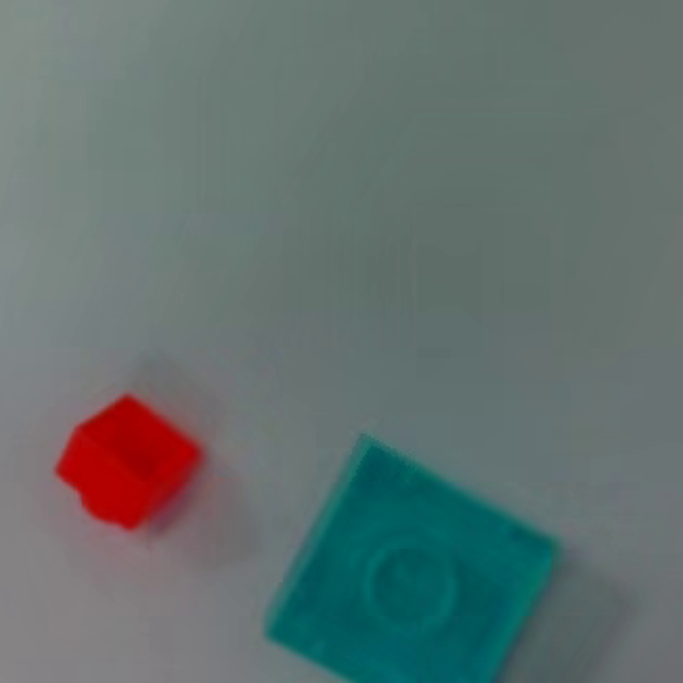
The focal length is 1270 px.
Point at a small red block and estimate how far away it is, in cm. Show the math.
Position in the image: (126, 461)
Edges: (84, 502), (167, 419)
Size in the image = √((167 - 84)² + (502 - 419)²) = 117 px
True size ≈ 1.8 cm
Distance from the camera = focal length × true size / size in the image = 1270 × 1.8 / 117 = 19.5 cm
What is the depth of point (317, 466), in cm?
20.2
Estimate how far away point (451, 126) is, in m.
0.22
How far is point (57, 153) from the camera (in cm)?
22.4
